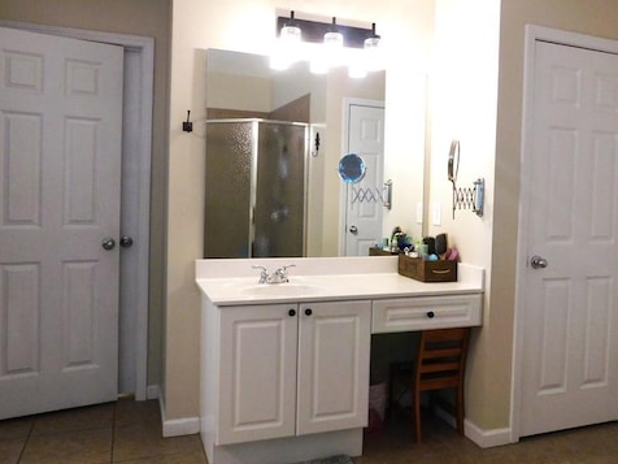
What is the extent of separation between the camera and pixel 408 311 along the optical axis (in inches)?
100

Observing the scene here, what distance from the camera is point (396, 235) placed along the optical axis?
10.1 feet

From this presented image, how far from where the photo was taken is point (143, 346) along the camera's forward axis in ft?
10.6

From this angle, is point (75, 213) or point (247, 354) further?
point (75, 213)

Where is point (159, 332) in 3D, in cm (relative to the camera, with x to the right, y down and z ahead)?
(-87, 58, 325)

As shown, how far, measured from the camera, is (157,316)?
3.25m

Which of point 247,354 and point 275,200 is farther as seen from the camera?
point 275,200

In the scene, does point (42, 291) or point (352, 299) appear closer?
point (352, 299)

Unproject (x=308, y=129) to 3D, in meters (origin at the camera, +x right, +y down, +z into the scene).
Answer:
(0.00, -0.54, 2.88)

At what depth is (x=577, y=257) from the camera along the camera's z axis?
2.79 meters

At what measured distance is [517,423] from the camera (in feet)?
8.97

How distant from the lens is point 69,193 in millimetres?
2990

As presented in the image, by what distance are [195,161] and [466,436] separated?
6.41 feet

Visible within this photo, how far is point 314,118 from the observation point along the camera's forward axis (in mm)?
2886

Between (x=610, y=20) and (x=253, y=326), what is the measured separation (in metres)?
2.40

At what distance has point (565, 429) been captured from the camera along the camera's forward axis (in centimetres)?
286

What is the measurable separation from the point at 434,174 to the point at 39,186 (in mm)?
2125

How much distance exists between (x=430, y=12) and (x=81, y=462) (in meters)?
2.91

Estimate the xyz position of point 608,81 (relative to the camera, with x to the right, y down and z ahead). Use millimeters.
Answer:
(1568, -789, 2768)

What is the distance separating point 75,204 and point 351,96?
159 cm

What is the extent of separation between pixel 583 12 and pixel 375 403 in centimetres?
229
